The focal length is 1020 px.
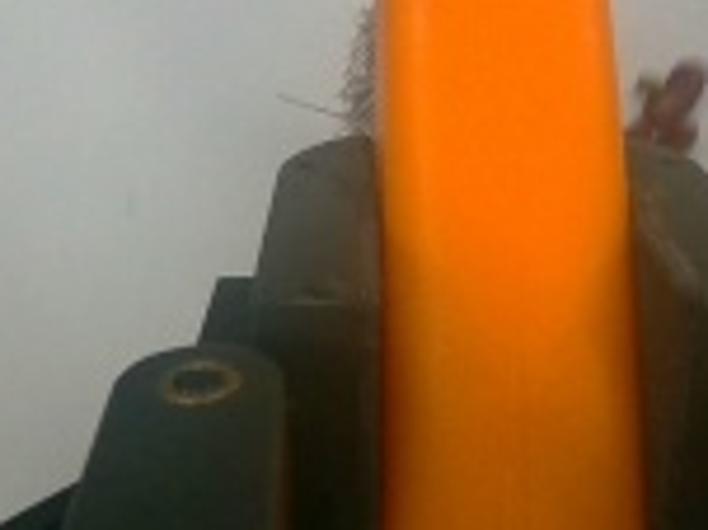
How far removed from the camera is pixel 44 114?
24.7 cm

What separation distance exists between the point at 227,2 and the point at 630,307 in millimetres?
186

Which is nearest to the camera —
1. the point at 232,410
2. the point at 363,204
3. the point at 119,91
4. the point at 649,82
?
the point at 232,410

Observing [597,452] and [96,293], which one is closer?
[597,452]

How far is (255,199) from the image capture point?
8.97 inches

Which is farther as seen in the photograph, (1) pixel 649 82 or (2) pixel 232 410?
(1) pixel 649 82

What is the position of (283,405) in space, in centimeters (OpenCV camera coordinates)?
(-0.5, 1.0, 7.1)

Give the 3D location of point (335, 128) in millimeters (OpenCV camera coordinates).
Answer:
(-4, -31, 231)

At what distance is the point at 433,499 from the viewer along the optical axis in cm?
8.1

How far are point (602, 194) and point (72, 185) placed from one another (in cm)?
17.4

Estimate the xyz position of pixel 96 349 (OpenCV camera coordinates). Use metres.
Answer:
(-0.055, 0.018, 0.221)

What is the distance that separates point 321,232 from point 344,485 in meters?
0.022

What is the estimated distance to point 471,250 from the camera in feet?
0.282

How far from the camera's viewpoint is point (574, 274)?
0.085 metres

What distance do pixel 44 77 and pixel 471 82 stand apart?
0.609 feet

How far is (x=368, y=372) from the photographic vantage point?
77mm

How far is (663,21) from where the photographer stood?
22.7 centimetres

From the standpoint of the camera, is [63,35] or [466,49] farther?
[63,35]

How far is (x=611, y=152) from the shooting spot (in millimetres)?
89

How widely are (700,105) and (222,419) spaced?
17.6cm

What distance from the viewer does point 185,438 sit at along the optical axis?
68mm

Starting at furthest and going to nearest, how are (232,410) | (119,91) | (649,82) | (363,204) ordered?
1. (119,91)
2. (649,82)
3. (363,204)
4. (232,410)

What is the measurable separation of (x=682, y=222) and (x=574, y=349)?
0.014 meters
